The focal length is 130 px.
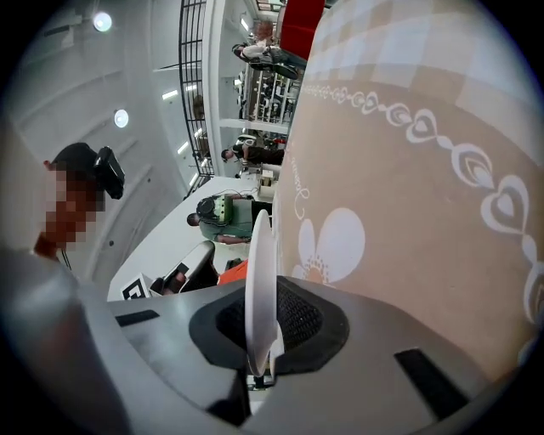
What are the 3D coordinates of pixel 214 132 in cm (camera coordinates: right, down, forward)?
(-197.7, -280.2, 372.3)

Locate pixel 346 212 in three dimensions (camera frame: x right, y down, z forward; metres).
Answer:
(0.057, -0.002, 0.092)

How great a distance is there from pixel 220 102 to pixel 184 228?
380.9cm

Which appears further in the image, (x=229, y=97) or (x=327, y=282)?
(x=229, y=97)

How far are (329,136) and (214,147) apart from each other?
522.2 centimetres

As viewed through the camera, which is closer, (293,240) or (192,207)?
(293,240)

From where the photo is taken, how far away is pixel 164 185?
493.4 centimetres

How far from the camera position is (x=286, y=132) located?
384.5 centimetres

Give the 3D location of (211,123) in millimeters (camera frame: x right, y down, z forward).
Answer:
(-2006, -2963, 3450)

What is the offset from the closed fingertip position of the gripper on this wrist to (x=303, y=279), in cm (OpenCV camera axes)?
(4.8, 3.2, 5.2)

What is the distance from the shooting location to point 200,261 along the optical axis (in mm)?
190

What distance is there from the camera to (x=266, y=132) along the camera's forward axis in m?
4.178

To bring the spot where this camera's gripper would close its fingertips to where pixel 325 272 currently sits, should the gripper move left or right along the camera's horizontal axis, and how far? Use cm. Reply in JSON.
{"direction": "right", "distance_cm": 5.6}

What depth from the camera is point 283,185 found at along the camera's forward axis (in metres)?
0.365

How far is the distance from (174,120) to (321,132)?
6.906 meters

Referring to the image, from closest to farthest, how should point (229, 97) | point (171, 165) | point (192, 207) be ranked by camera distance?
1. point (192, 207)
2. point (229, 97)
3. point (171, 165)

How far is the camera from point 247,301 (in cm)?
7.7

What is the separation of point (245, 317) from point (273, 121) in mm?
4848

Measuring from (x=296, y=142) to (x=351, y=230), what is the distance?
24.5 cm

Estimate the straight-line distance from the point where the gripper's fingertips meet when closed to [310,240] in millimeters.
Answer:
75

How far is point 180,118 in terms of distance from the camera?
4.201 m

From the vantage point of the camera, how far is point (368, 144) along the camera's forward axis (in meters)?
0.069

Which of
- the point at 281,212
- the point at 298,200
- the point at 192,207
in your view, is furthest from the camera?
the point at 192,207

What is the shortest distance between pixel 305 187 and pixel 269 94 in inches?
175.14

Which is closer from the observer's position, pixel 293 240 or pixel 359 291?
pixel 359 291

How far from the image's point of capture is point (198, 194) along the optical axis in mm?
2884

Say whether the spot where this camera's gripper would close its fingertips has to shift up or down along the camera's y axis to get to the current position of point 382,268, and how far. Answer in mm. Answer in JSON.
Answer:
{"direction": "up", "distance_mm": 25}
